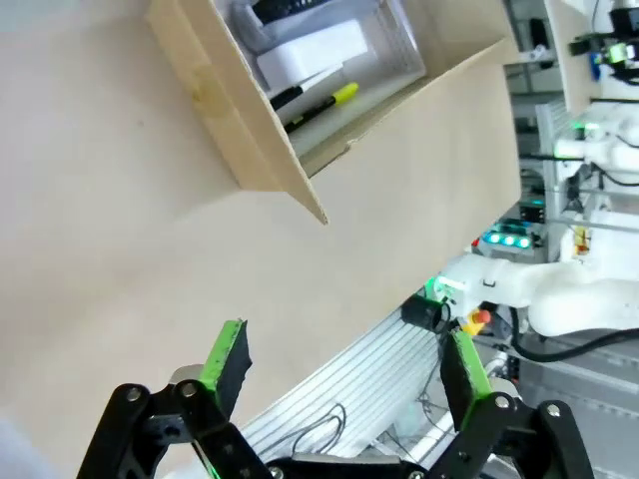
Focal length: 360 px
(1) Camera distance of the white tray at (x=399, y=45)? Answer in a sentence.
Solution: The depth of the white tray at (x=399, y=45) is 54.2 cm.
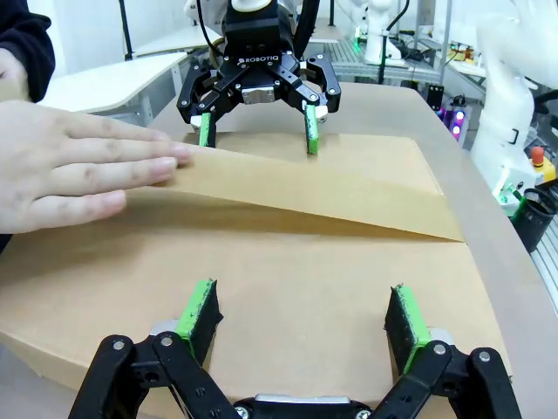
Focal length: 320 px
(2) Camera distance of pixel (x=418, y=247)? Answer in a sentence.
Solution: The depth of pixel (x=418, y=247) is 18.4 cm.
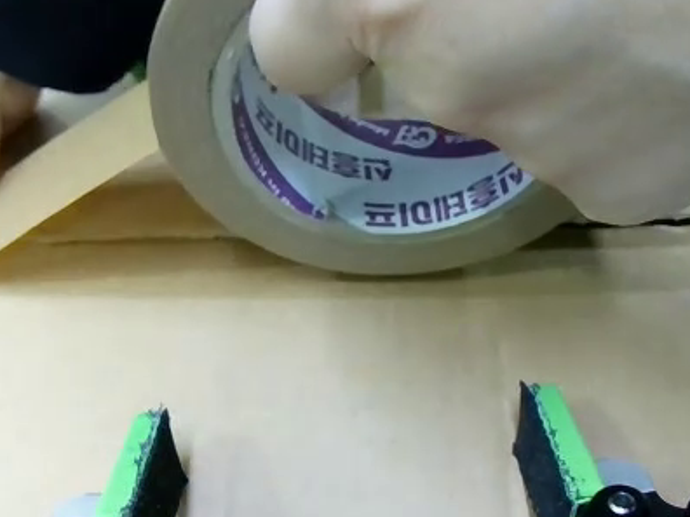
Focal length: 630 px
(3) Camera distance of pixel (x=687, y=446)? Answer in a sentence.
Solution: The depth of pixel (x=687, y=446) is 12.7 cm.
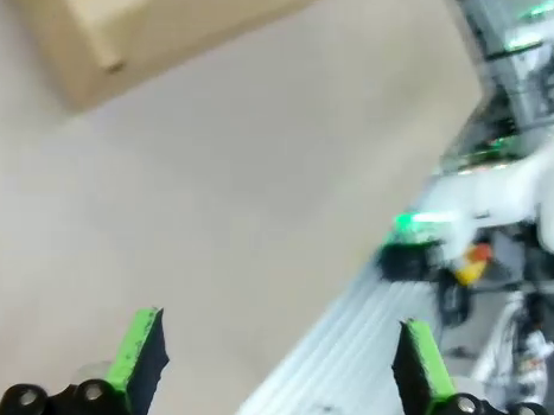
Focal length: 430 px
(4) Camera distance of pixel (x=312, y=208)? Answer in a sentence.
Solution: The depth of pixel (x=312, y=208) is 52.4 cm.
